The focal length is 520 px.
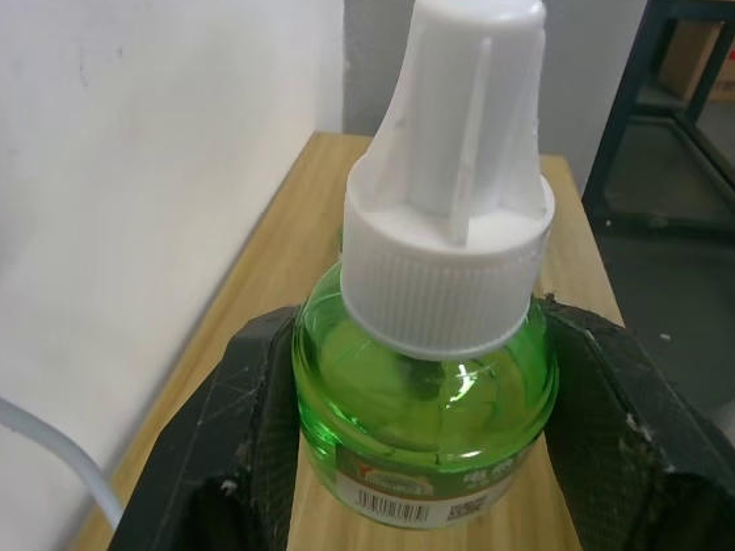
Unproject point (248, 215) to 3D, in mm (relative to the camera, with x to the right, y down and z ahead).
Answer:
(-100, -50, 437)

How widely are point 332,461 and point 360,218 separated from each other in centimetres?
3.8

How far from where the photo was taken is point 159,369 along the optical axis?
32.0 centimetres

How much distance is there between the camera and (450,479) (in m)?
0.072

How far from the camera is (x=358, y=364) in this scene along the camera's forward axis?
0.233ft

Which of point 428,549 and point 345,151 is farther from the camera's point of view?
point 345,151

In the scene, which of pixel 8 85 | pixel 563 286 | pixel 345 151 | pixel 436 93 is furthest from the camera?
pixel 345 151

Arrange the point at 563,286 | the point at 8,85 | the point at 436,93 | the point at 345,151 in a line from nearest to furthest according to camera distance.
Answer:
the point at 436,93 → the point at 8,85 → the point at 563,286 → the point at 345,151

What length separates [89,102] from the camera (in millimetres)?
224

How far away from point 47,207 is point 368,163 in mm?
193

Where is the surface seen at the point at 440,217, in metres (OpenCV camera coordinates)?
(0.008, -0.007, 0.061)

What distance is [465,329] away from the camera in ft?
0.211

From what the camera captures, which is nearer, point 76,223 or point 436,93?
point 436,93

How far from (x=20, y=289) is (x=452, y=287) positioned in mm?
199

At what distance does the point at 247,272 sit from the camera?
39.8cm

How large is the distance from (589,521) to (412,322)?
0.038 metres

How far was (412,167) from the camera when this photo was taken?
2.37 inches

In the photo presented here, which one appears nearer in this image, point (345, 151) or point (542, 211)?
point (542, 211)

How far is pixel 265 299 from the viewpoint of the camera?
0.373 metres

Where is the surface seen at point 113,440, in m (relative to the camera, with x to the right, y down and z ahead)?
(-0.136, 0.088, 0.278)

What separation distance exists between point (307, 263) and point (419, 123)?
35.5cm

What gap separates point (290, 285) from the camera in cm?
38.8

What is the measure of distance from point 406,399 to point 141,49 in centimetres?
25.2
